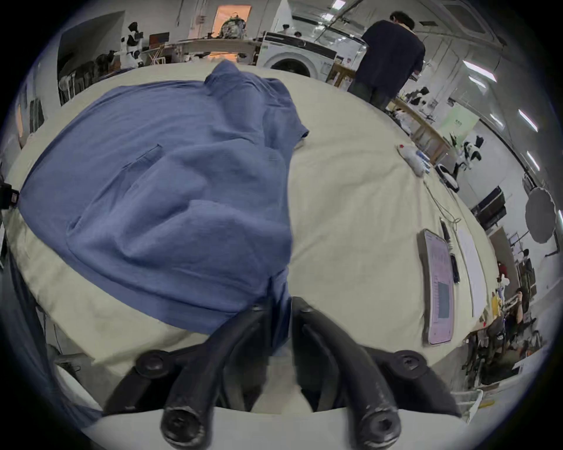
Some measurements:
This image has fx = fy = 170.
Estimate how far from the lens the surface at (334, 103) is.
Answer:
From where the picture was taken, the surface at (334, 103) is about 44.8 cm away.
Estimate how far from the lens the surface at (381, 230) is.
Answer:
From where the picture was taken, the surface at (381, 230) is about 18.3 cm away.
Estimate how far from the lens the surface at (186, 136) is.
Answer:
From where the picture was taken, the surface at (186, 136) is about 17.9 cm away.
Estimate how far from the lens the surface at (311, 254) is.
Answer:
From where the picture was taken, the surface at (311, 254) is about 14.4 cm away.
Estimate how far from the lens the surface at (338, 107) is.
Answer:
From where the picture was taken, the surface at (338, 107) is about 42.5 cm away.
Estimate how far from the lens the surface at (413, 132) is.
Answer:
From where the picture was taken, the surface at (413, 132) is about 311.5 cm away.
